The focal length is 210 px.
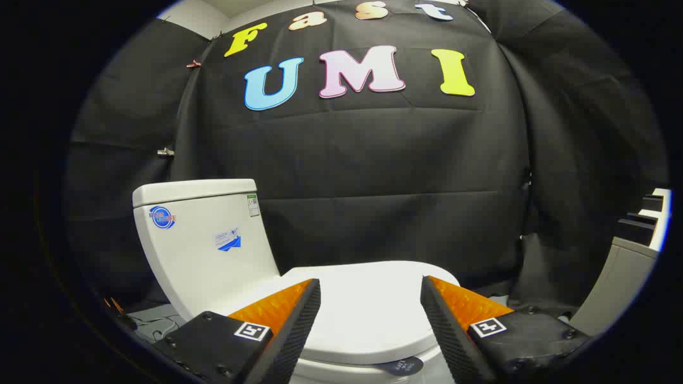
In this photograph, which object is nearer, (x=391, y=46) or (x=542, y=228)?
(x=542, y=228)

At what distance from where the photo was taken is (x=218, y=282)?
1.119ft

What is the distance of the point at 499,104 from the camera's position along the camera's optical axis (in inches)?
24.80

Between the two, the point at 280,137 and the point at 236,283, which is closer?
the point at 236,283

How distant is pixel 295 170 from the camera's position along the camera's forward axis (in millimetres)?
808

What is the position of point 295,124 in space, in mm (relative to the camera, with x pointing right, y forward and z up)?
(-197, 806, 315)

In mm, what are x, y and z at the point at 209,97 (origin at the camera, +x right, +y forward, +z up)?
(-784, 897, 611)

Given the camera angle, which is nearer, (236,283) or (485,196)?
(236,283)

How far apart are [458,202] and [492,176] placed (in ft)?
0.634

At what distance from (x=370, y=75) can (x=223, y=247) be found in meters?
0.865

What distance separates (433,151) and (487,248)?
0.517 meters

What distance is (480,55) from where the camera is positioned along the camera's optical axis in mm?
621

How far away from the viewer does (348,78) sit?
76.2 cm

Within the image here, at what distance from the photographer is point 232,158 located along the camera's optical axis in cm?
86.2

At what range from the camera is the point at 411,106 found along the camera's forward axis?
0.719m

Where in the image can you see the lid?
[371,309]

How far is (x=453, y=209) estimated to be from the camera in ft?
2.312

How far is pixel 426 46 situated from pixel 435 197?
81.0 cm
